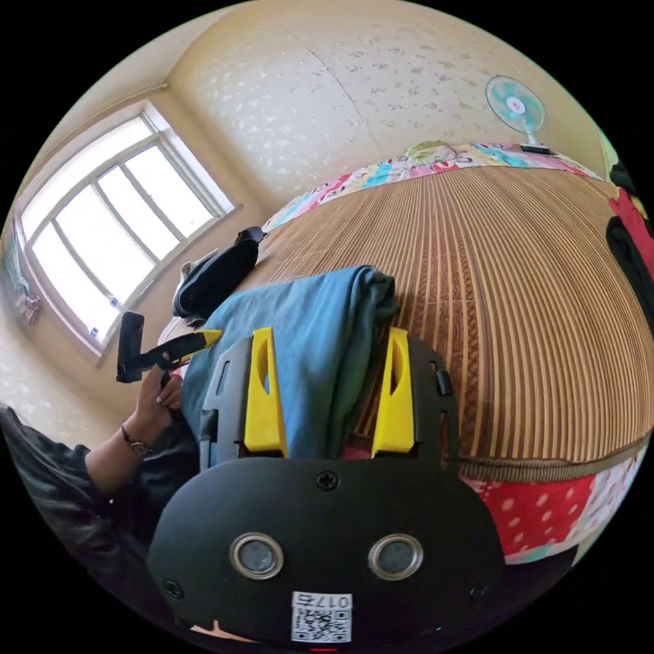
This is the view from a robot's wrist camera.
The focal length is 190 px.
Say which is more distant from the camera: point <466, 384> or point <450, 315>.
Point <450, 315>
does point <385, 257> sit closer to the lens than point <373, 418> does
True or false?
False
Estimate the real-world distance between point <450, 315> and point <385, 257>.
16.0 centimetres
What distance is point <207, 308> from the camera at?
54.1 centimetres
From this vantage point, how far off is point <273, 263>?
54.4 centimetres
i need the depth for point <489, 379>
10.6 centimetres
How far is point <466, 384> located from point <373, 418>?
7.5 centimetres
